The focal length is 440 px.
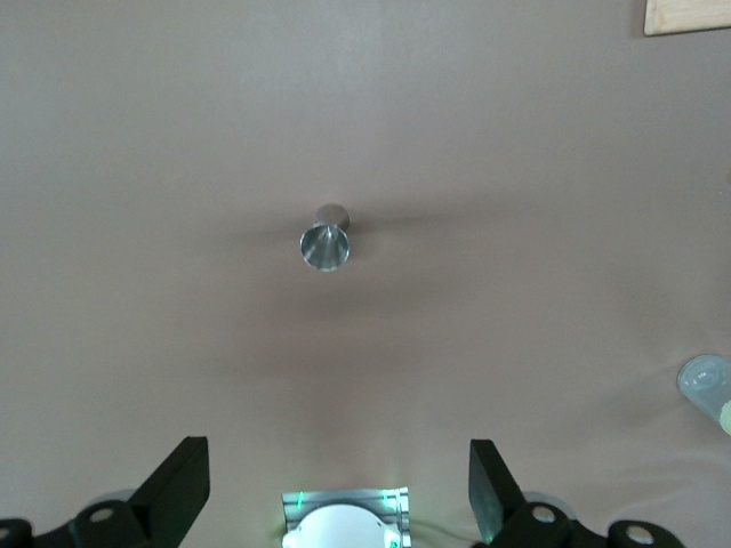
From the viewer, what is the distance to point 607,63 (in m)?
0.482

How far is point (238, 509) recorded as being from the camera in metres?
0.699

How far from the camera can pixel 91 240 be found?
0.544 metres

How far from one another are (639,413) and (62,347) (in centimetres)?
82.2

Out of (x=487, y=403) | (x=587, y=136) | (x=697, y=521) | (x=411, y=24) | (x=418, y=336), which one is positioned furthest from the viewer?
(x=697, y=521)

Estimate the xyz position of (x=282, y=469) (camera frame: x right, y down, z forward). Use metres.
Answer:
(-0.132, 0.292, 0.672)

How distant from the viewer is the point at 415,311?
58.4 cm

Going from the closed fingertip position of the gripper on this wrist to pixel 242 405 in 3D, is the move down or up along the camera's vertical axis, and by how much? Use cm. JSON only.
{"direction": "down", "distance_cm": 12.0}

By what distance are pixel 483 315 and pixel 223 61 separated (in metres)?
0.436

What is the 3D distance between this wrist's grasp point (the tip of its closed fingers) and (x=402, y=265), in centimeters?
40.8

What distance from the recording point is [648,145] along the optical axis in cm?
51.3

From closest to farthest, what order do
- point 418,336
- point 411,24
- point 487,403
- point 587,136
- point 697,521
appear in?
point 411,24 < point 587,136 < point 418,336 < point 487,403 < point 697,521

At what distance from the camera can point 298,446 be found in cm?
65.8

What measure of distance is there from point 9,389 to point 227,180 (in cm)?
44.5

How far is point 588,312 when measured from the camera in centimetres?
58.7

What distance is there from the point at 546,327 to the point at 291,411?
0.375 m

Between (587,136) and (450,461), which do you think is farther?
(450,461)

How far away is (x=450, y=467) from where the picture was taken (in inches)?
26.53

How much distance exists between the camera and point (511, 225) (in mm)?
545

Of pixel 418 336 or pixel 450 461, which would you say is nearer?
pixel 418 336

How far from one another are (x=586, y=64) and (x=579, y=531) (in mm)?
517

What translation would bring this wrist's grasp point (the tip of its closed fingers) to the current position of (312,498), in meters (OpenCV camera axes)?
(-0.079, 0.283, 0.528)

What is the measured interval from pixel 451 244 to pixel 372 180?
12.6 cm

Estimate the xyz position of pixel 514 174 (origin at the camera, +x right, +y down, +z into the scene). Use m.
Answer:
(0.172, -0.124, 0.523)

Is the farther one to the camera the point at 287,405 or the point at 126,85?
the point at 287,405

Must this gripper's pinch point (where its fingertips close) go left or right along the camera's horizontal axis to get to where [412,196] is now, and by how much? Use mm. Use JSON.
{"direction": "right", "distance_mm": 62}

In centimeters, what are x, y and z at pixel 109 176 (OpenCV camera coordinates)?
(-30.8, -12.1, 51.8)
